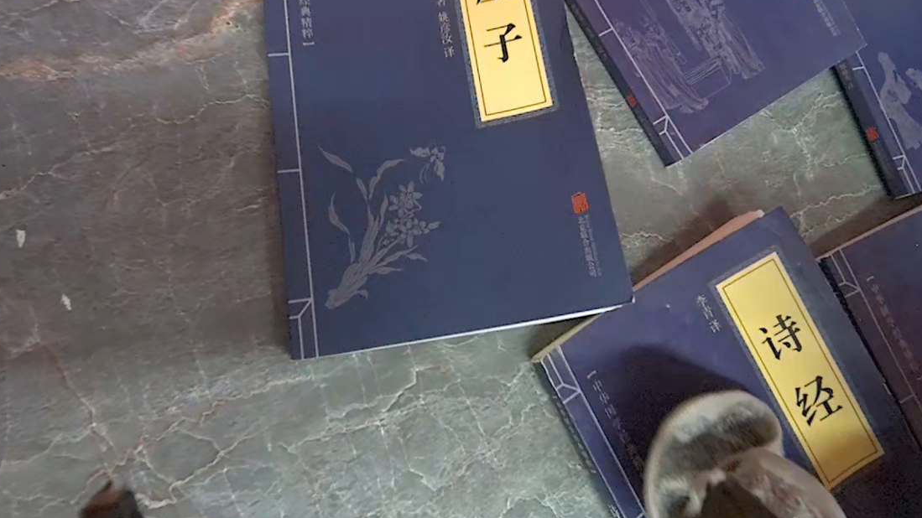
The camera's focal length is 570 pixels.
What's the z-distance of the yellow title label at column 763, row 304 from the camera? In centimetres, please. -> 25.2 centimetres.
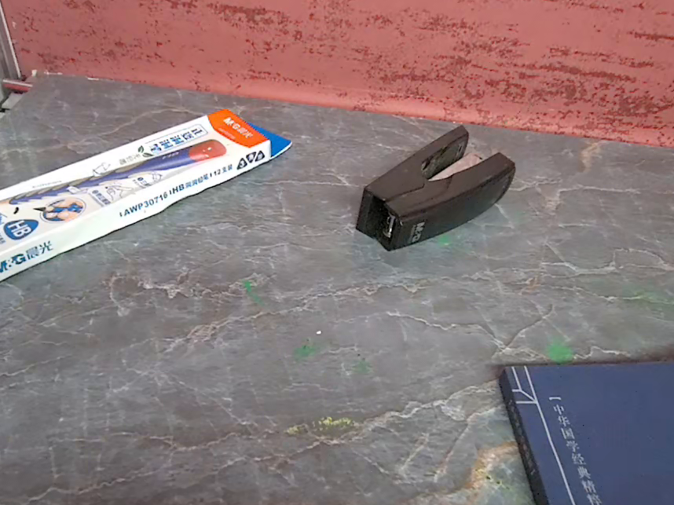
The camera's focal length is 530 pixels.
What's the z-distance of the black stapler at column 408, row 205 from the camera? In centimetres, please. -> 29.2 centimetres.
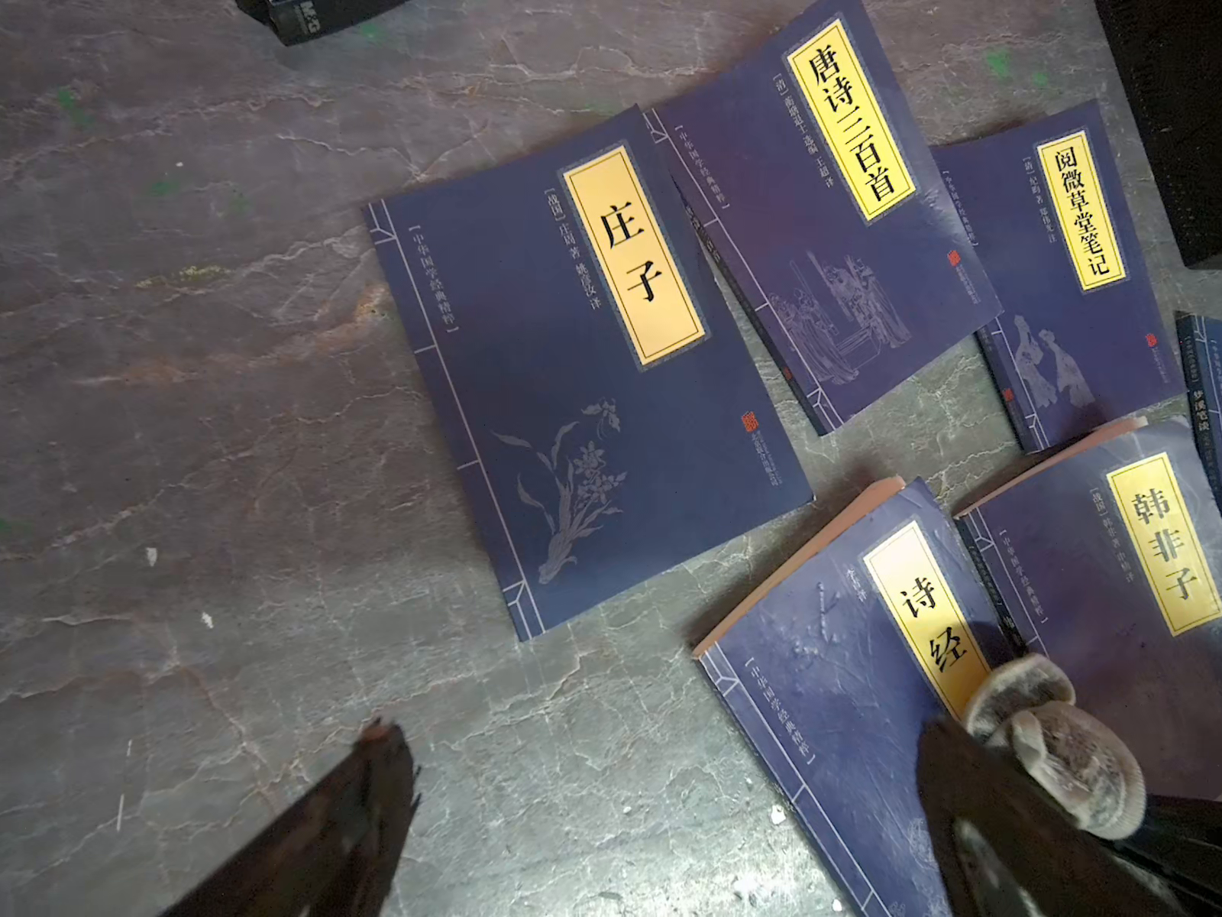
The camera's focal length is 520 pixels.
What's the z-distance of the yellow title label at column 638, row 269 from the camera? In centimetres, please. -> 23.1 centimetres.
